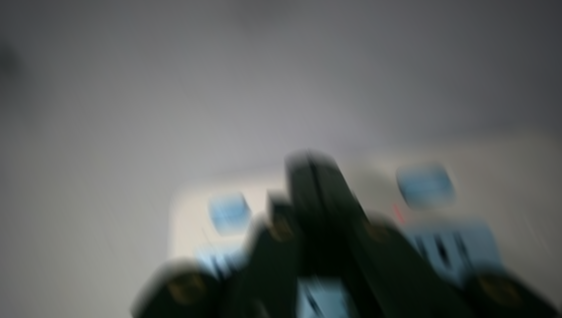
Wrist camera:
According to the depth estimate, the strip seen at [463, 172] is 10.9 cm from the camera.
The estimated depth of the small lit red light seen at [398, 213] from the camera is 11.1 cm.
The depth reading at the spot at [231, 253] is 12.6 cm.
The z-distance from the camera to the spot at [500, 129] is 13.5 cm.
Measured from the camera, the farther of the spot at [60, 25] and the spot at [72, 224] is the spot at [60, 25].
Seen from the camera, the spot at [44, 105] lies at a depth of 25.7 cm.
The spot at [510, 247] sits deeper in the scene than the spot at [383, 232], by 2.9 cm.
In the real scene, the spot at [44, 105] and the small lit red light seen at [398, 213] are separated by 30.4 cm, point to point.
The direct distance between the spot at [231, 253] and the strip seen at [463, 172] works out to 10.0 cm.
